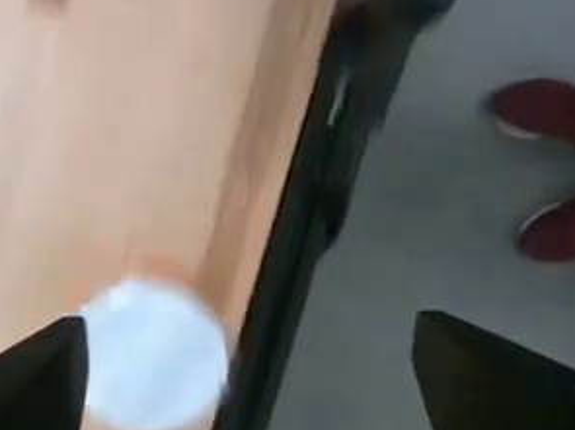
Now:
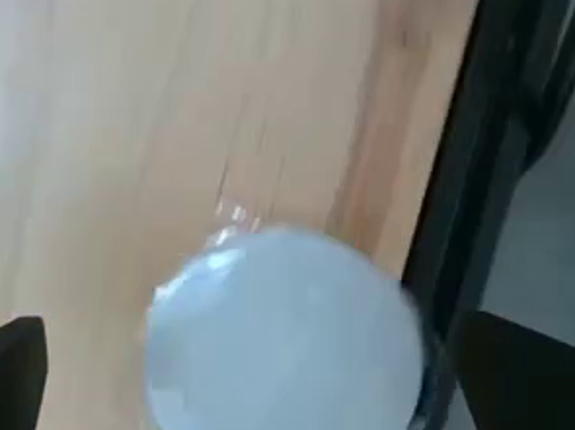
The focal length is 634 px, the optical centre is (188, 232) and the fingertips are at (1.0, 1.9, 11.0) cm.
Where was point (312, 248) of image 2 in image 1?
[176, 297]
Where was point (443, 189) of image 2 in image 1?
[272, 261]
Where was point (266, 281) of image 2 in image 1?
[143, 313]
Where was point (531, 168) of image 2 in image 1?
[333, 245]
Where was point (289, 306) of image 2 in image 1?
[156, 329]
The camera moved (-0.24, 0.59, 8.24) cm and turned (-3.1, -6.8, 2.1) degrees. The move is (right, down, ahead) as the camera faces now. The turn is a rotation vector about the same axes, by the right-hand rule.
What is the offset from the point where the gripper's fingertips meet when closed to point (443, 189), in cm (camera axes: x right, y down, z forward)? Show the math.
Match in image 1: (272, 261)
Lens distortion: small
Without the rotation = (272, 261) rotated by (3.1, 6.8, -2.1) degrees = (350, 222)
Disparity in x = 350 - 443 = -93 px
Pixels from centre = 350 - 188 = 162 px
Depth = (focal length * move right - pixels from centre * move ahead) / disparity = (634 * (-0.24) - 162 * 8.24) / (-93) = (-152.16 - 1334.88) / (-93) = -1487.04 / (-93) = 16.0 cm
Right of the camera = (x - centre x) * depth / focal length = (443 - 188) * 16.0 / 634 = 6.4 cm
Down from the camera = (y - centre y) * depth / focal length = (189 - 232) * 16.0 / 634 = -1.1 cm
From the fingertips = (right, down, depth) - fingertips = (6.4, -1.1, 16.0) - (1.0, 1.9, 11.0) = (5.4, -3.0, 5.0) cm
Between the fingers? no
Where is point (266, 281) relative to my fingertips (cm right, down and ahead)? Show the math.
Match in image 1: (143, 313)
Lens distortion: small
Without the rotation = (143, 313) rotated by (3.1, 6.8, -2.1) degrees = (221, 278)
Disparity in x = 221 - 266 = -45 px
Pixels from centre = 221 - 188 = 33 px
Depth = (focal length * move right - pixels from centre * move ahead) / disparity = (634 * (-0.24) - 33 * 8.24) / (-45) = (-152.16 - 271.92) / (-45) = -424.08 / (-45) = 9.4 cm
Right of the camera = (x - centre x) * depth / focal length = (266 - 188) * 9.4 / 634 = 1.2 cm
Down from the camera = (y - centre y) * depth / focal length = (281 - 232) * 9.4 / 634 = 0.7 cm
From the fingertips = (right, down, depth) - fingertips = (1.2, 0.7, 9.4) - (1.0, 1.9, 11.0) = (0.2, -1.2, -1.6) cm
Between the fingers? maybe
